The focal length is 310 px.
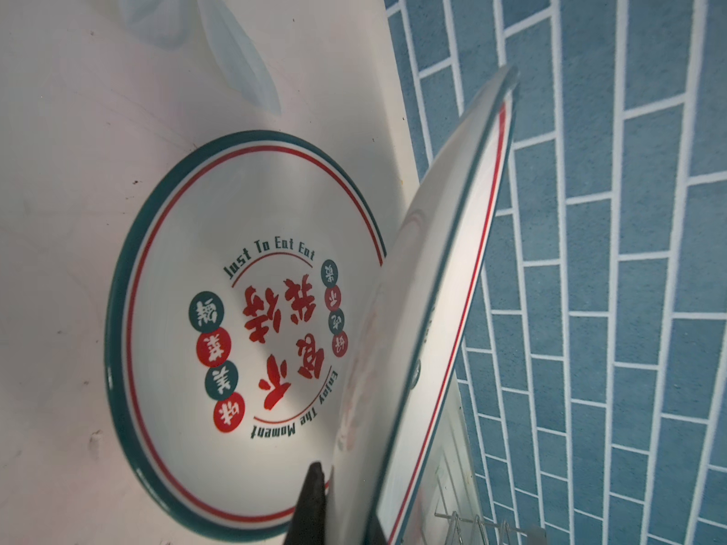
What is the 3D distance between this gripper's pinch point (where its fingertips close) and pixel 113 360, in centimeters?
8.0

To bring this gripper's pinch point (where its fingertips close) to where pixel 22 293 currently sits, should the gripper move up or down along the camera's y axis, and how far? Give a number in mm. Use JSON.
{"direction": "up", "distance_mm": 53}

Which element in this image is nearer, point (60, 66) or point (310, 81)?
point (60, 66)

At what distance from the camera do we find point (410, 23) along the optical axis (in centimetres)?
33.8

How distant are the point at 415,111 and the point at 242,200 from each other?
11.08 inches

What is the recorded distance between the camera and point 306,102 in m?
0.21

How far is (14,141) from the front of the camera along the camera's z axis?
91mm

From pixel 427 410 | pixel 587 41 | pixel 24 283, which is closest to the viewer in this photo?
pixel 24 283

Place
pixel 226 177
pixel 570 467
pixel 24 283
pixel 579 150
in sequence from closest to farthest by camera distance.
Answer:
1. pixel 24 283
2. pixel 226 177
3. pixel 579 150
4. pixel 570 467

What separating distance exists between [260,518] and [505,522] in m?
0.57

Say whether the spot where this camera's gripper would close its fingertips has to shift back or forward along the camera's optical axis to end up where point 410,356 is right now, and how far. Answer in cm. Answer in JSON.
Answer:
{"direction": "back", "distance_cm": 3.2}

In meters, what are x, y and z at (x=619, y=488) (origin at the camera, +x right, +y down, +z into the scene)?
(0.352, 0.280, 0.440)

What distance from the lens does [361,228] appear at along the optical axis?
224 mm

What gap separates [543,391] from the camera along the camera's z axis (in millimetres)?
436

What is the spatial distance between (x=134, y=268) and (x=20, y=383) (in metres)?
0.05

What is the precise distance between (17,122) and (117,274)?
0.181 feet

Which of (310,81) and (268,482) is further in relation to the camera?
(310,81)

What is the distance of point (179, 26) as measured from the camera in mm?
142

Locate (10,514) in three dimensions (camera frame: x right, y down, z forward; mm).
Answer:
(-114, 72, 81)

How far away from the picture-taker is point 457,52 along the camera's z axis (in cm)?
33.0

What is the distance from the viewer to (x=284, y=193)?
17.5 centimetres

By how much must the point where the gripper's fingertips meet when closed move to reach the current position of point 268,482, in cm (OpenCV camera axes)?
(-4.2, 4.9, 6.6)

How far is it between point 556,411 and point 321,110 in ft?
1.52

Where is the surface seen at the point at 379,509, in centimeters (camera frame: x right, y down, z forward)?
(0.3, 4.6, 6.0)

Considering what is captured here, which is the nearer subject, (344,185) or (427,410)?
(427,410)

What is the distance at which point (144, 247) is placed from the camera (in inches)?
4.14
